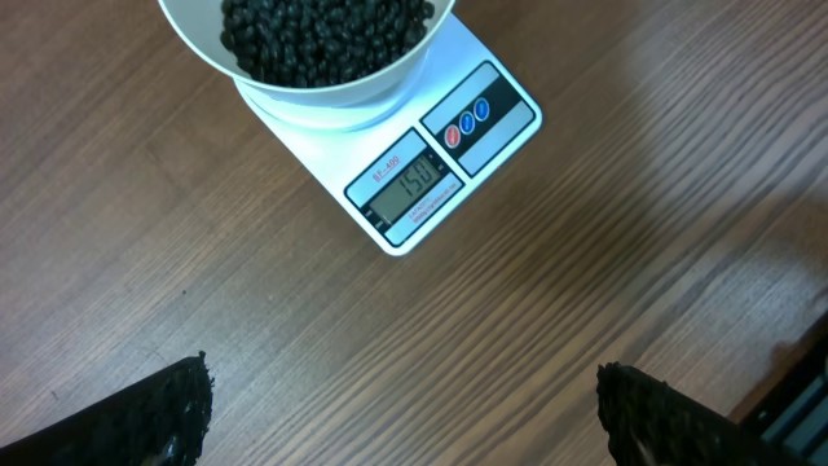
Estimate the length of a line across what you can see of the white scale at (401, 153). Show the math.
Real span ≈ 15.0 cm
Opposite edges: (314, 175), (469, 31)
Span in the image = √((469 - 314)² + (175 - 31)²) = 212 px
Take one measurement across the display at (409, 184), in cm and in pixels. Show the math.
Real span ≈ 5.1 cm
Opposite edges: (379, 214), (431, 165)
Span in the image = √((431 - 379)² + (214 - 165)²) = 71 px
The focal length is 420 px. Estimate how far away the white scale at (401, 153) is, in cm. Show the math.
Distance = focal length × real span / span in the image = 420 × 15.0 / 212 = 29.7 cm
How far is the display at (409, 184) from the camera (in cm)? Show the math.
Distance = focal length × real span / span in the image = 420 × 5.1 / 71 = 30.2 cm
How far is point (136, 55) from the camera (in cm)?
31.6
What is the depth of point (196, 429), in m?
0.089
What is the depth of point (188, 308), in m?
0.303
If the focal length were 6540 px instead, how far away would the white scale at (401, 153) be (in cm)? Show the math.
Distance = focal length × real span / span in the image = 6540 × 15.0 / 212 = 462.7 cm
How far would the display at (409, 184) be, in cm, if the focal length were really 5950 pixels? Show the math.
Distance = focal length × real span / span in the image = 5950 × 5.1 / 71 = 427.4 cm
